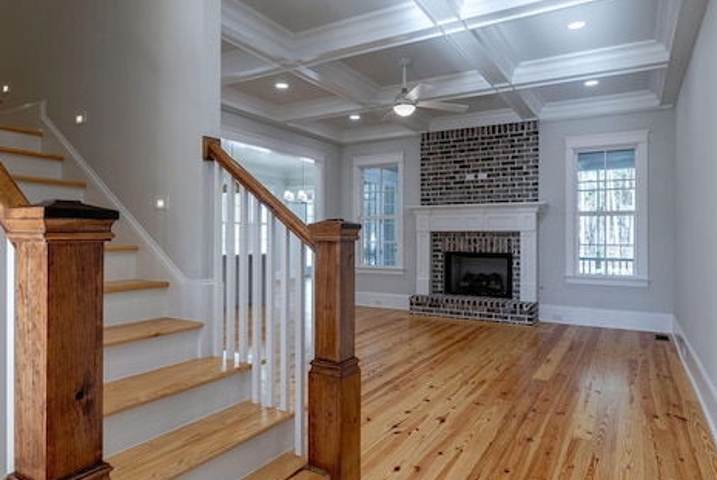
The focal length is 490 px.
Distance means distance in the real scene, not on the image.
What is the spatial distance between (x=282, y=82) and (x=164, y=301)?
3.82 meters

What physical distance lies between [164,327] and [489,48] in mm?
3831

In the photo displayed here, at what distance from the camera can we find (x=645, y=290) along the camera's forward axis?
6448 millimetres

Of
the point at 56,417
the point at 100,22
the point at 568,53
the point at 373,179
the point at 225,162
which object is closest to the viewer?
the point at 56,417

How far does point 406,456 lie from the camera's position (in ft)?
9.12

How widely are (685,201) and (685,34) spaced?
169 cm

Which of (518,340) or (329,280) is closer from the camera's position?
(329,280)

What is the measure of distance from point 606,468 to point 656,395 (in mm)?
1534

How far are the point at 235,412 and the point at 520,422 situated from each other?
2022 mm

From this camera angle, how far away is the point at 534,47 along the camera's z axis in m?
5.00

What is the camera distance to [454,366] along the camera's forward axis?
15.2 ft

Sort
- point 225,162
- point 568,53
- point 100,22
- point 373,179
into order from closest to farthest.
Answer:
1. point 225,162
2. point 100,22
3. point 568,53
4. point 373,179

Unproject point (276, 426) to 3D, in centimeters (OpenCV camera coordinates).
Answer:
(-36, 82, 217)

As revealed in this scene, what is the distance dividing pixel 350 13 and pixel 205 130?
2274mm

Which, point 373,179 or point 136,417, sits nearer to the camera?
point 136,417

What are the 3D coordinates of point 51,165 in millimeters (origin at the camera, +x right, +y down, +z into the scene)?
(-2096, -506, 3219)

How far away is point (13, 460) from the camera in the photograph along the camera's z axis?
1.19 meters

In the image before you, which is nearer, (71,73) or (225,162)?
(225,162)

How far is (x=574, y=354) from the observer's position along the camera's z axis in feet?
17.0

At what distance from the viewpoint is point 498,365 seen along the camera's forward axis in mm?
4729

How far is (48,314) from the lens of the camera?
40.9 inches

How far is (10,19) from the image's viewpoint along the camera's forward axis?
141 inches

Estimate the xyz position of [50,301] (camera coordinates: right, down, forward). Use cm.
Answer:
(-68, 13, 104)
